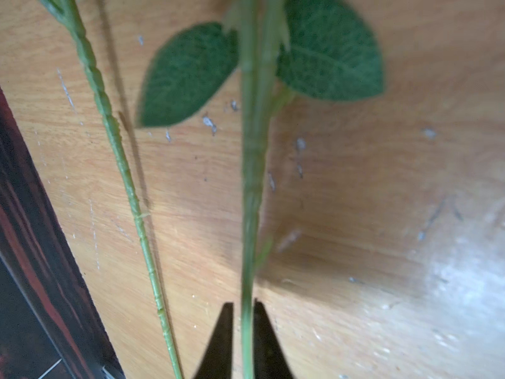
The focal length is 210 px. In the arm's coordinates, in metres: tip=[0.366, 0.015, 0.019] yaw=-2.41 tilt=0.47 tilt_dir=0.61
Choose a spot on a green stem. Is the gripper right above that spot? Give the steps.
Green stem: pixel (72, 21)
Where the gripper would land: (248, 294)
Gap right in the image ≈ -0.080 m
Gap up in the image ≈ 0.110 m
Image right, in the arm's axes = (cos(yaw), sin(yaw)) = (cos(-2.41), sin(-2.41)) = (-0.744, -0.668)
Image up, in the arm's axes = (-sin(yaw), cos(yaw)) = (0.668, -0.744)
Move = gap right × image right + gap up × image up = -0.080 × (-0.744, -0.668) + 0.110 × (0.668, -0.744) = (0.133, -0.028) m
New position = tip + move = (0.366, 0.015) + (0.133, -0.028) = (0.499, -0.013) m
Distance to move = √(0.133² + (-0.028)²) = 0.136 m
Lined up (within 0.02 m)? 0.136 ≥ 0.02, so no
